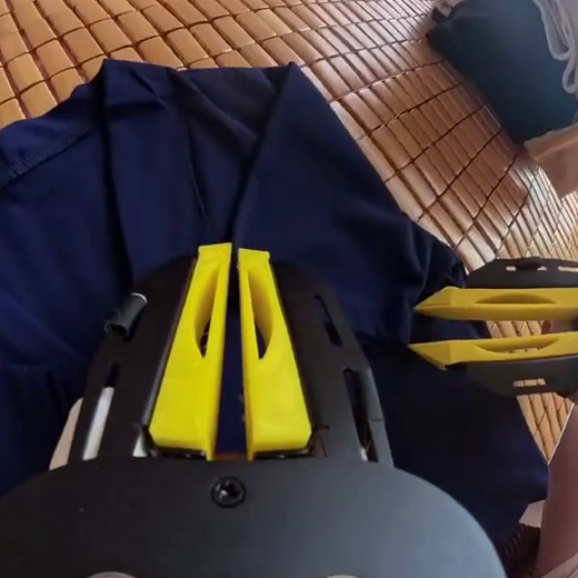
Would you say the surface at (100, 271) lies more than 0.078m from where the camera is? Yep
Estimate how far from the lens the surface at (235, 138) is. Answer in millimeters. The surface at (235, 138) sits about 187mm away.
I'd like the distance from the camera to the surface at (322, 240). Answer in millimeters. About 205mm from the camera.
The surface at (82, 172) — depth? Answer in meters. The camera is 0.149m from the surface at (82, 172).
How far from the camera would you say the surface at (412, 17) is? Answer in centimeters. 33.6cm or so.
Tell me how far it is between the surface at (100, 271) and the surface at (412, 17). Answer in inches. approx 20.6in
